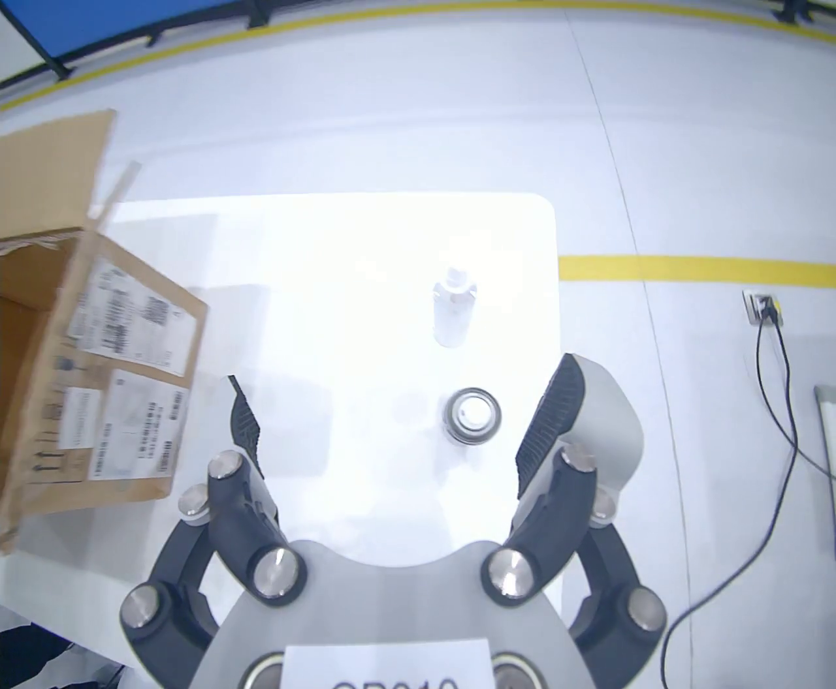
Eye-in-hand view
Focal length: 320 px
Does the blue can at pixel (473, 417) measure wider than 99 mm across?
nope
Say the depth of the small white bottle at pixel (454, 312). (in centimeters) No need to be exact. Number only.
28
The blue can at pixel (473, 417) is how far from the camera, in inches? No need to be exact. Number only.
9
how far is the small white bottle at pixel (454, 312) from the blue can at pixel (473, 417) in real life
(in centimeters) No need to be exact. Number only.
10
